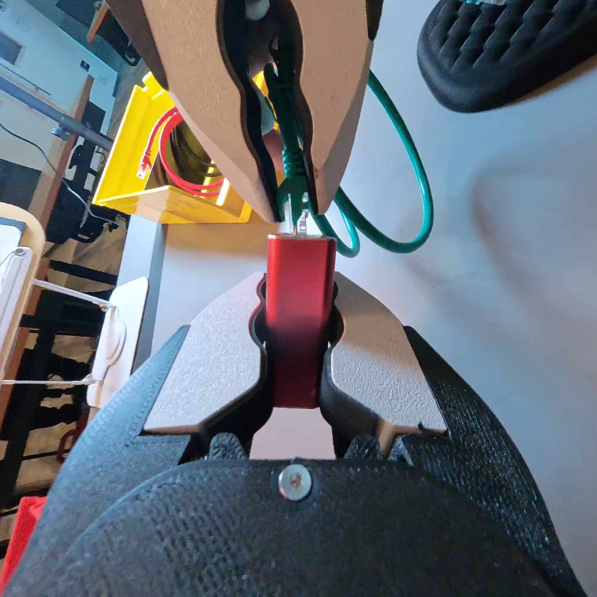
### Can you measure the spot at (102, 391) to the spot at (1, 148), in centimetres?
519.7cm

### Depth estimate for the spot at (96, 207), please. Use centimetres.
199.5cm

### Can you estimate how far the spot at (96, 207) is from the spot at (58, 416), in centimetres?
146.7cm

### which is nearer, the spot at (297, 351) or the spot at (1, 148)
the spot at (297, 351)

### Can you tell how much farther the camera is from the spot at (58, 416) than from the spot at (304, 317), in centimetres?
168.8cm

